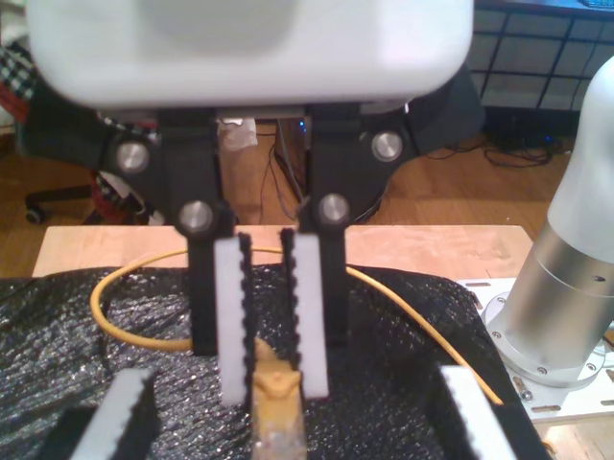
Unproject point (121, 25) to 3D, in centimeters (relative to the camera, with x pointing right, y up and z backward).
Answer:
(-3.4, 3.8, -10.6)

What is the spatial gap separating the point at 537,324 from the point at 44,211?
5.625ft

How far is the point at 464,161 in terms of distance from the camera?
8.013ft

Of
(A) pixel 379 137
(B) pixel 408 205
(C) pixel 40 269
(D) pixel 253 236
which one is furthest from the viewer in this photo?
(B) pixel 408 205

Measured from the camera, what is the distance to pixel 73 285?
1.636 ft

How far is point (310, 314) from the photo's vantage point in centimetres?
14.0

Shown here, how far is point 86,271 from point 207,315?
411mm

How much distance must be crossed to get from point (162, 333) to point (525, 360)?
1.154 feet

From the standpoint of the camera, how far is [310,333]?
0.140 m

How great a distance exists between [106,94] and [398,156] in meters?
0.066

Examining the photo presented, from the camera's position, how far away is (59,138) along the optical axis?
0.438 feet

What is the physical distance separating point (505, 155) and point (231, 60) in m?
2.568

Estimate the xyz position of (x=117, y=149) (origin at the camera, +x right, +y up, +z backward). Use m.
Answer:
(-0.044, 0.019, -0.135)

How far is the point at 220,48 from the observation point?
0.358ft

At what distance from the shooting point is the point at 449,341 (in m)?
0.507

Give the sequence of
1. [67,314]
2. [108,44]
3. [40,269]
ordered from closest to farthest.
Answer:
[108,44] → [67,314] → [40,269]

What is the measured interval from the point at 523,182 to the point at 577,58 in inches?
21.51

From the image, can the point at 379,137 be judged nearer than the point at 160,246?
Yes

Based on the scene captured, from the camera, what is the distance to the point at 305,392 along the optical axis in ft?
0.459

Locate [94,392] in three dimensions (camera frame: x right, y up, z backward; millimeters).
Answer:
(-156, -115, -430)

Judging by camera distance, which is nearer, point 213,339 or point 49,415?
point 213,339

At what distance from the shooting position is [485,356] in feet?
1.652

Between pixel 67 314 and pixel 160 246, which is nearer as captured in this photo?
pixel 67 314
